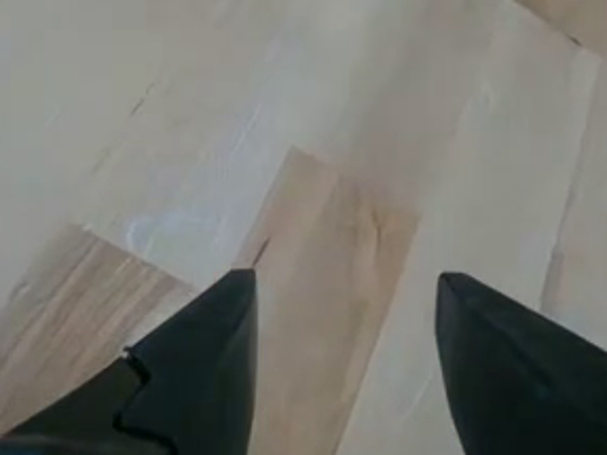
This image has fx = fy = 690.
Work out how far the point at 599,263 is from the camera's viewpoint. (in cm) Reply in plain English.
The camera sees the point at 599,263 at a depth of 21.5 cm.

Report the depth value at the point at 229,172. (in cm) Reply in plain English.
The z-distance from the camera to the point at 229,172 is 17.9 cm.

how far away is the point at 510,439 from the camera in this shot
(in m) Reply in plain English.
The camera is separated from the point at 510,439 by 0.081 m.

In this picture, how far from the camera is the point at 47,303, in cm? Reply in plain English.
From the lens, the point at 47,303 is about 15.5 cm away.

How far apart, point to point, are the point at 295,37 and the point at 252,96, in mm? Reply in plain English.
The actual distance between the point at 295,37 and the point at 252,96 is close to 25 mm.

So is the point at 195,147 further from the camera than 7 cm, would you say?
yes

